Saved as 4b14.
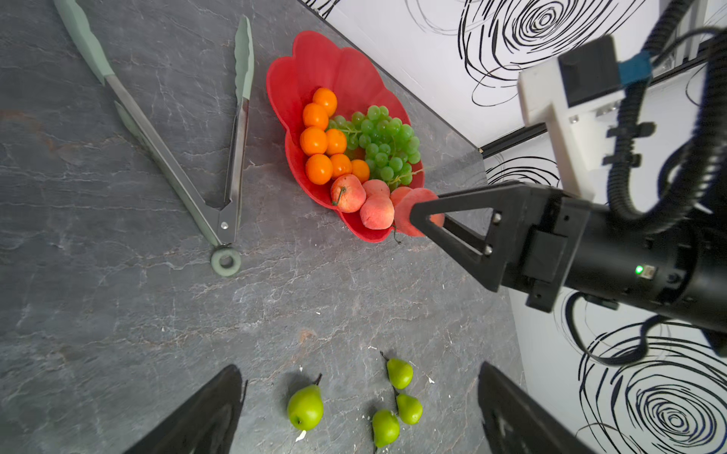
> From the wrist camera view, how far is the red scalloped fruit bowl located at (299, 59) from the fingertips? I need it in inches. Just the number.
12.2
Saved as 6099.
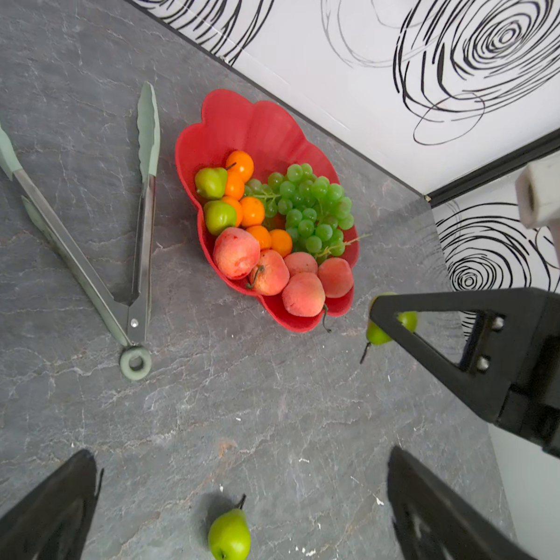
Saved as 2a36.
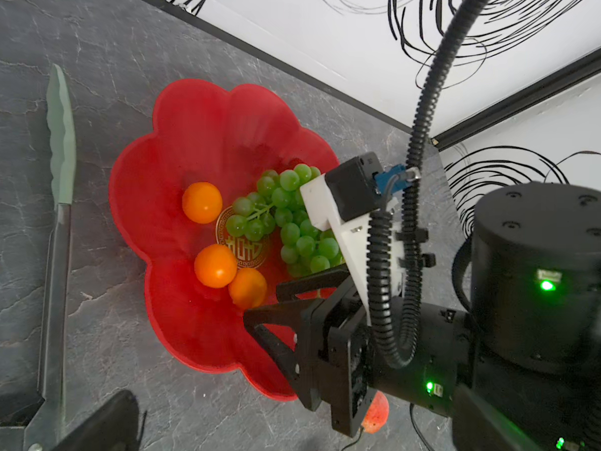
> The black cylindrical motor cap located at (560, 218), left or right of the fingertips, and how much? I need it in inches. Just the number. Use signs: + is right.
+4.2
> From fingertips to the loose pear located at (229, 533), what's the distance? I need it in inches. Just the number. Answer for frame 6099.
7.2
